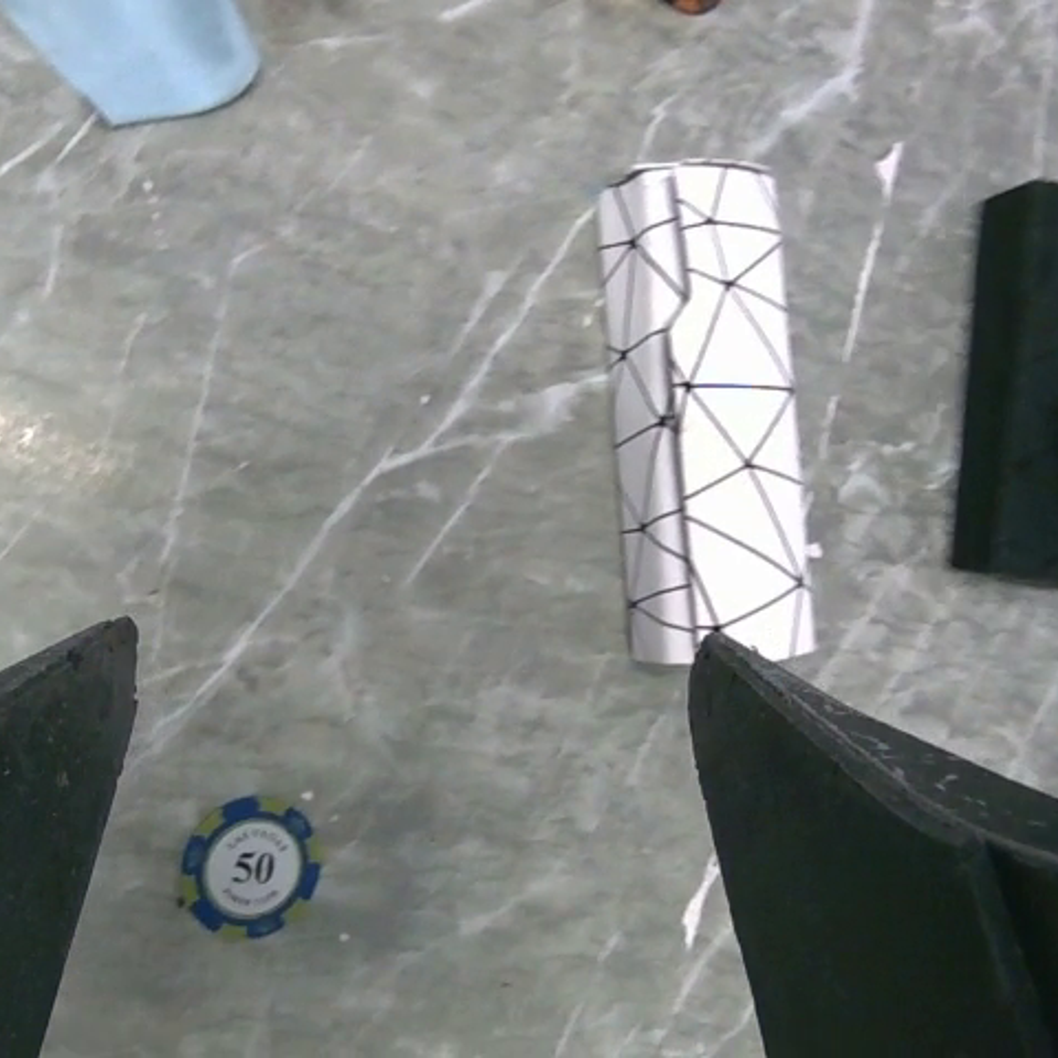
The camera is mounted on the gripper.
(1) I'm about to grab the blue-rimmed poker chip. How wide is it? Give it in meters.
Solution: Around 0.040 metres.
(2) How far does the camera sit from the blue-rimmed poker chip? Give it in meters.
Solution: Around 0.271 metres.
